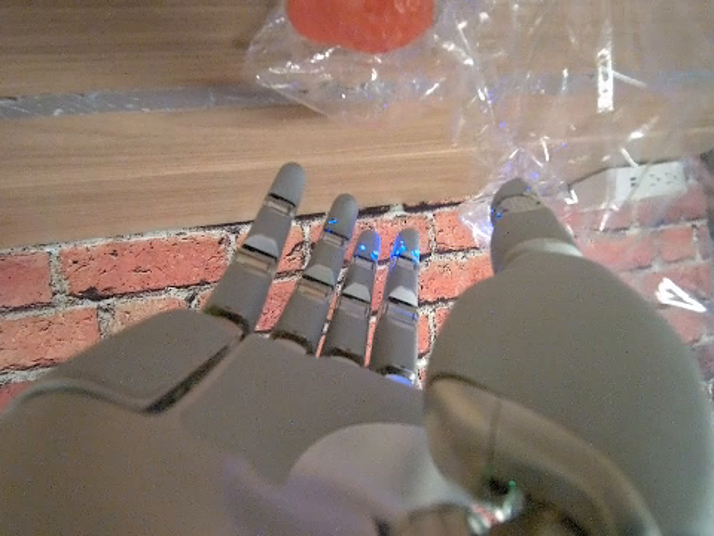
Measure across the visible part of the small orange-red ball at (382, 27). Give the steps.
Physical size ≈ 6.4 cm
Edges: (293, 27), (430, 27)
Apparent size = 430 − 293 = 137 px
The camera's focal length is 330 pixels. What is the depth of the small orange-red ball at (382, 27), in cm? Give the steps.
Distance from the camera = focal length × physical size ÷ apparent size = 330 × 6.4 ÷ 137 = 15.4 cm
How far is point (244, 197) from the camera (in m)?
0.348
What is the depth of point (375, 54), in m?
0.170
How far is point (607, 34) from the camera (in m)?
0.187
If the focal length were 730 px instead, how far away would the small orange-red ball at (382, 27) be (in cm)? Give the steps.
Distance from the camera = focal length × physical size ÷ apparent size = 730 × 6.4 ÷ 137 = 34.1 cm
